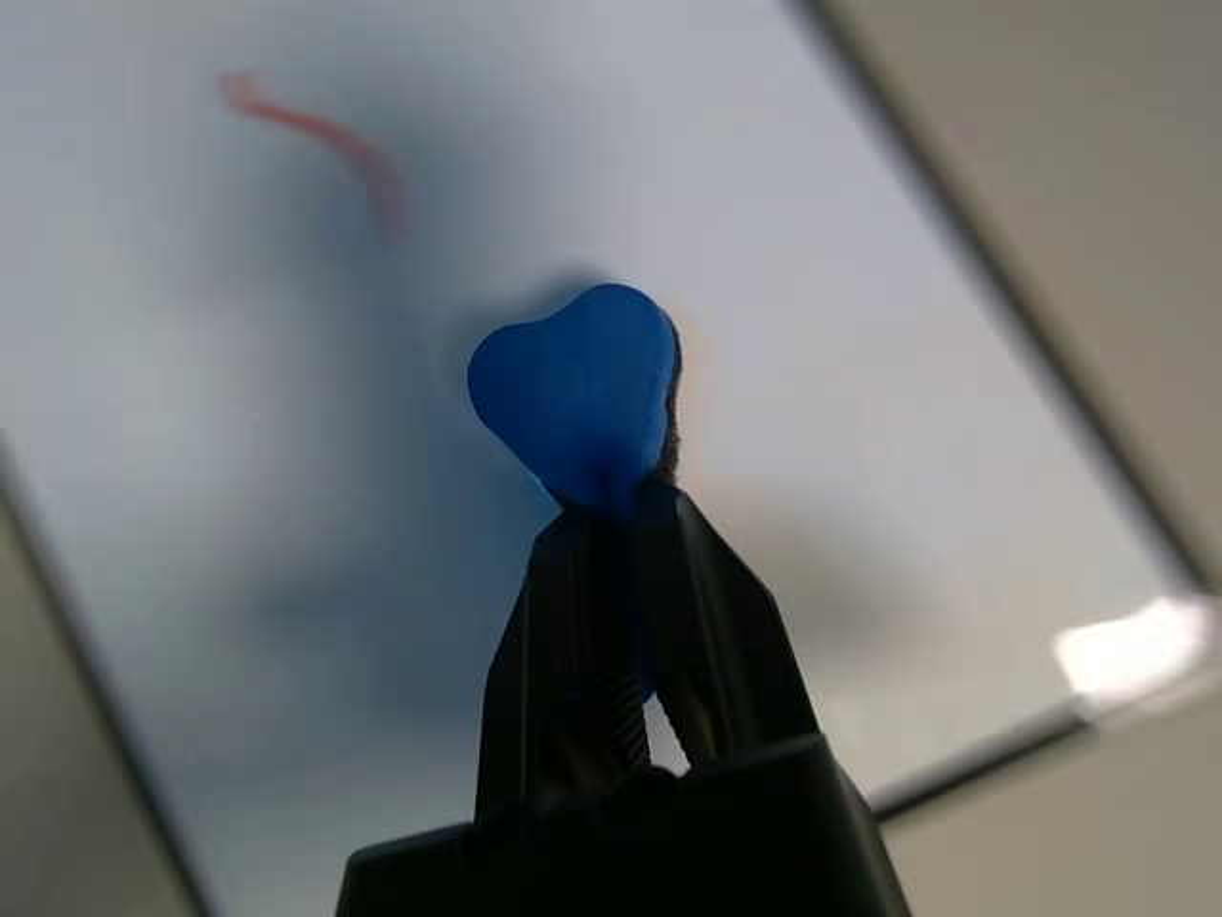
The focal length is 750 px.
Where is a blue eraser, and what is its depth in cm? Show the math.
Position in the image: (583, 394)
Edge pixels: (520, 460), (670, 322)
Apparent size = √((670 - 520)² + (460 - 322)²) = 204 px
True size ≈ 3.7 cm
Distance = focal length · true size / apparent size = 750 · 3.7 / 204 = 13.6 cm
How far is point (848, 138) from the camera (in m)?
0.17
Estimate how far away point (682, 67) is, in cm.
16.9
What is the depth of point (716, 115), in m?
0.17
